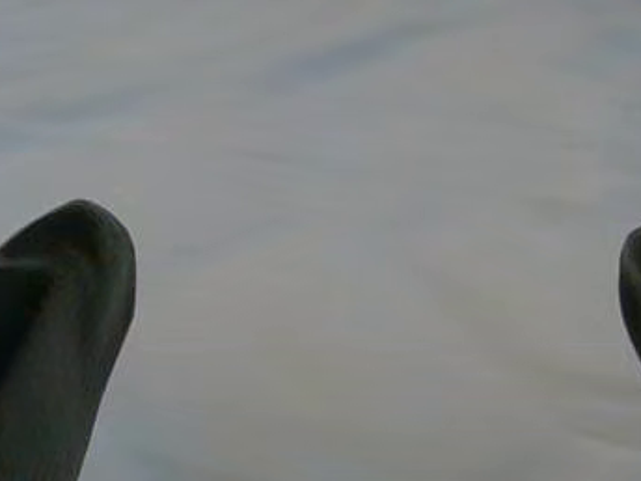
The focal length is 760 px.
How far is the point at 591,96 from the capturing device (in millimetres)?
331

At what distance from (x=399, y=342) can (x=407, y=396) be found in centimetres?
1.7

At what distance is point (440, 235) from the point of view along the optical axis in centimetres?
26.8

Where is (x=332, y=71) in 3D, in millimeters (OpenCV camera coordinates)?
(5, -75, 330)

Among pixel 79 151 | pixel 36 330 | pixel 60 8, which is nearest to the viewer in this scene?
pixel 36 330

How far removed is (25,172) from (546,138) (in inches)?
8.02

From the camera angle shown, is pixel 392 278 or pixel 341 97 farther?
pixel 341 97

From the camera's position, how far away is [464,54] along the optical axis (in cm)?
34.8

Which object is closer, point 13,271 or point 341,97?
point 13,271

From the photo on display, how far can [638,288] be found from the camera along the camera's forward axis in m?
0.102

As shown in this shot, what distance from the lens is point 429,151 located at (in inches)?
11.66

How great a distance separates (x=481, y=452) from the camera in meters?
0.233

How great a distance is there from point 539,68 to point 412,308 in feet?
0.513

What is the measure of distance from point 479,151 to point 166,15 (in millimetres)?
164

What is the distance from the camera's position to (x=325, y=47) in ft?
1.130

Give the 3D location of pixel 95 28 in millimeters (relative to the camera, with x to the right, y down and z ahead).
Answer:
(-103, -97, 340)

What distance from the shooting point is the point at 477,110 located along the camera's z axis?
317mm

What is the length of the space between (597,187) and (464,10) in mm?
138

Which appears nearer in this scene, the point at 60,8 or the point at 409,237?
the point at 409,237

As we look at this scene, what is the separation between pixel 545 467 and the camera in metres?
0.231

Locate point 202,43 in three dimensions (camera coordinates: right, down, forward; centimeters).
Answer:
(-5.4, -9.0, 33.8)

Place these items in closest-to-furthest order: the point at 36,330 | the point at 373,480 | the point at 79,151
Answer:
the point at 36,330
the point at 373,480
the point at 79,151
